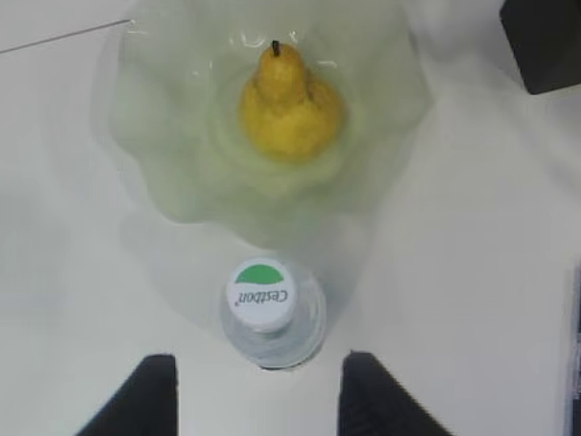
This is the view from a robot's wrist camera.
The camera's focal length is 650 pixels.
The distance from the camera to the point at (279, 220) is 44 centimetres.
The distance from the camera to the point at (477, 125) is 49 centimetres.
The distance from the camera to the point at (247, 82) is 50 centimetres.
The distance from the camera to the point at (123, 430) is 9 centimetres.
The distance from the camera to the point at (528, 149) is 49 centimetres.
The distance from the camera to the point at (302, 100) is 43 centimetres.
